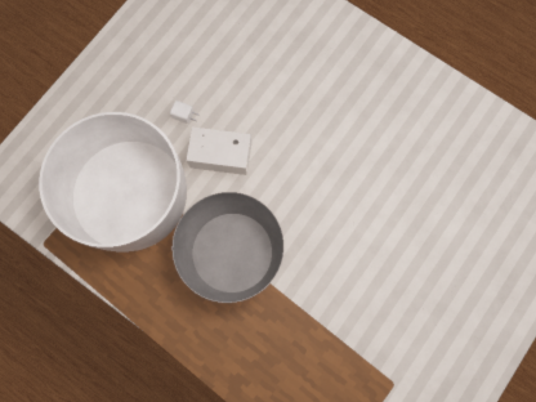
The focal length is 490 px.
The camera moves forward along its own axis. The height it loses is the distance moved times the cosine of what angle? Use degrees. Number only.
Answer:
14
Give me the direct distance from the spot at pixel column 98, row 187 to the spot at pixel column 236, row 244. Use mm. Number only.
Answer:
289
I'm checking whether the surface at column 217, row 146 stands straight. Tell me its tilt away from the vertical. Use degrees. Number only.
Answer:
90
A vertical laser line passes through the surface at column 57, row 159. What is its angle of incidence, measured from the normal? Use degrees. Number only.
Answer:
89
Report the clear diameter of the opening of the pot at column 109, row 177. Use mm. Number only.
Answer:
228
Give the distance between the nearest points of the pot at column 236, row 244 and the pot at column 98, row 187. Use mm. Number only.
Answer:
16
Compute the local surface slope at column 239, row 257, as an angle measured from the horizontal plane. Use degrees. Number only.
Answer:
0
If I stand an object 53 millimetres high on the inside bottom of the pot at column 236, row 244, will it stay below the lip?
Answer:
yes
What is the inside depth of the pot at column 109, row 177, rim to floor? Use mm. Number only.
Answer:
114
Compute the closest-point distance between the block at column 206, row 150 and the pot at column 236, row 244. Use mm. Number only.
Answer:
64
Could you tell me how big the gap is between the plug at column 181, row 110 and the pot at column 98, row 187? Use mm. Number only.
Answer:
58
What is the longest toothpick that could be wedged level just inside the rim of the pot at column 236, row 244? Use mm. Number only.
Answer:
188
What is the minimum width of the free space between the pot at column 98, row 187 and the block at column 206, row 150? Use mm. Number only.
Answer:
11
